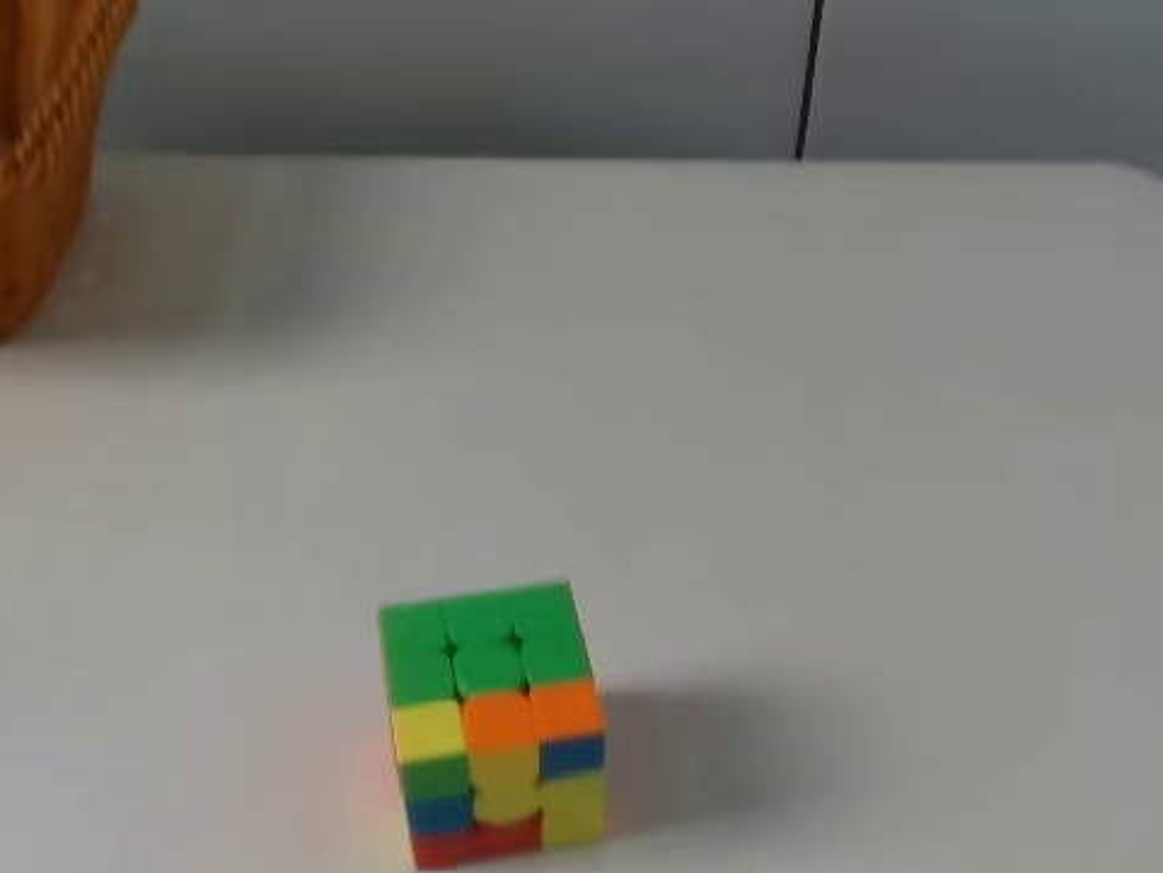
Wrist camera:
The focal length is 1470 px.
> Does the cube seen at (496, 719) fit in 9.5 cm of space side to side? Yes or no?
yes
> Depth of the cube seen at (496, 719) from the viewer, in centimeters?
38 cm
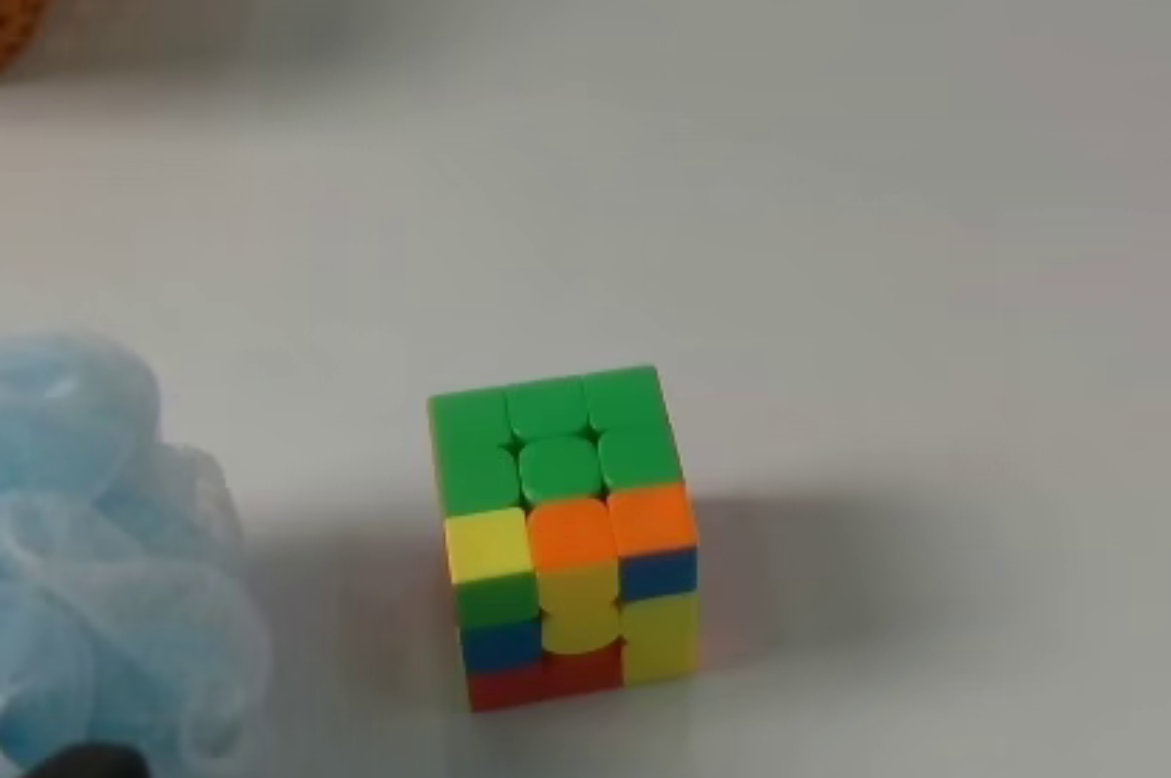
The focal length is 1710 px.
> Depth of the cube seen at (571, 528) from the viewer, in centimeters?
38 cm
